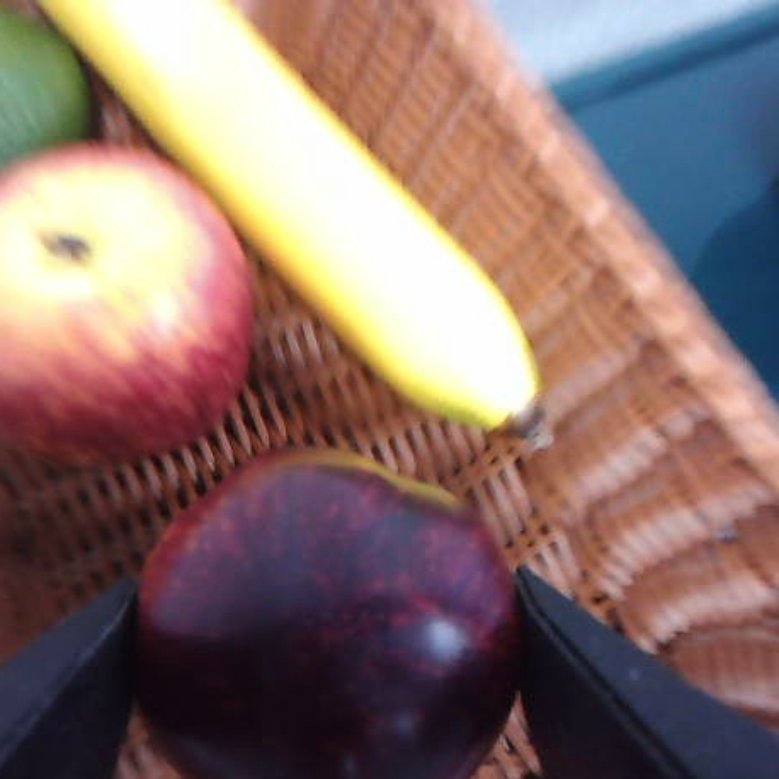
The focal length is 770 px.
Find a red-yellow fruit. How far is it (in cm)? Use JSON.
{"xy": [87, 298], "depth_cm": 15.3}
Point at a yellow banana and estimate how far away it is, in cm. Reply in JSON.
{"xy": [317, 223], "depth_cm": 19.3}
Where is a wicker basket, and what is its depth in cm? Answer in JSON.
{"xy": [623, 427], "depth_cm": 18.1}
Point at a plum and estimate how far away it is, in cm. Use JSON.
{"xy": [325, 638], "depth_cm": 9.3}
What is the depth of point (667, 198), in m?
0.254
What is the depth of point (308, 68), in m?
0.250
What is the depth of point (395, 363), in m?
0.184
